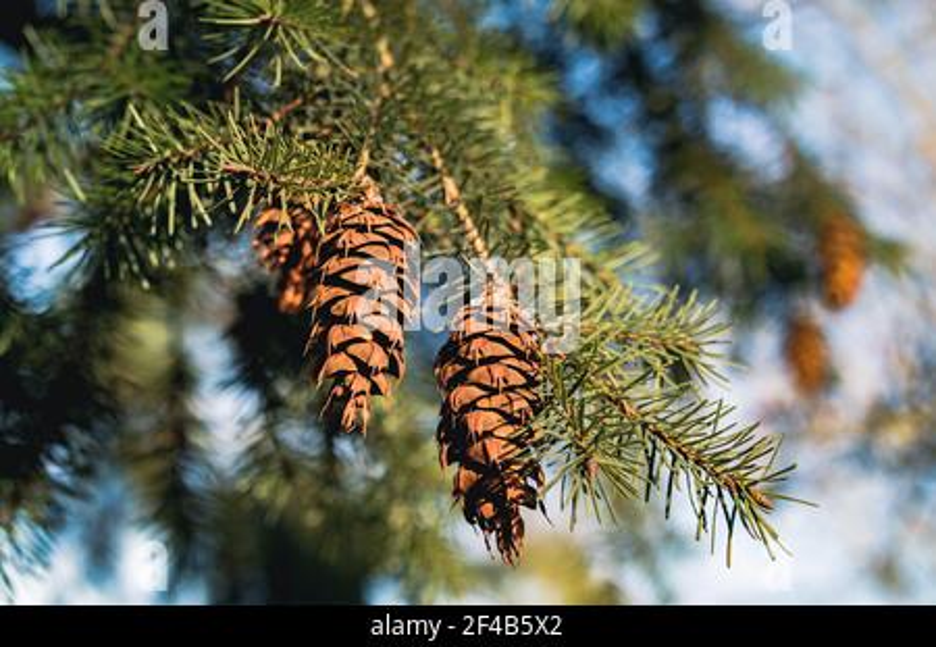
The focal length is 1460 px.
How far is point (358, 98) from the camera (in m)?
0.485
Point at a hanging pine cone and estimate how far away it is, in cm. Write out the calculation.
Location: (491, 417)
Edge pixels: (485, 292), (504, 560)
Apparent span = √((504 − 485)² + (560 − 292)²) = 269 px
Actual span ≈ 7.3 cm
Distance from the camera = focal length × actual span ÷ apparent span = 1460 × 7.3 ÷ 269 = 39.6 cm
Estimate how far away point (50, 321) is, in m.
0.572
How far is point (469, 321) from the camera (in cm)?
41.2
